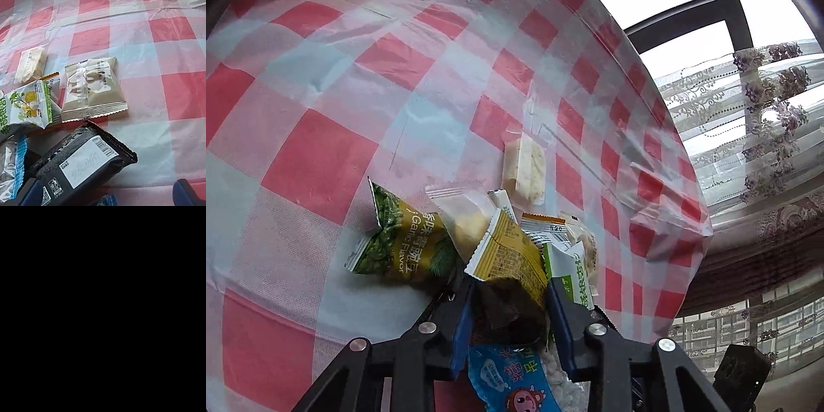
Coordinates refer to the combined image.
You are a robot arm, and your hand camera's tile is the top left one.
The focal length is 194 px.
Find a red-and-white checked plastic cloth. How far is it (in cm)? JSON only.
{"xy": [199, 74], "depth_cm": 18.3}
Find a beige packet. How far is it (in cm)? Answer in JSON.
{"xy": [93, 90], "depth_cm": 18.8}
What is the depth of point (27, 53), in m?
0.245
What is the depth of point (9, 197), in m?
0.109
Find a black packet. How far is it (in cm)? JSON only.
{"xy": [80, 165], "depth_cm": 13.2}
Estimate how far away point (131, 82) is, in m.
0.199
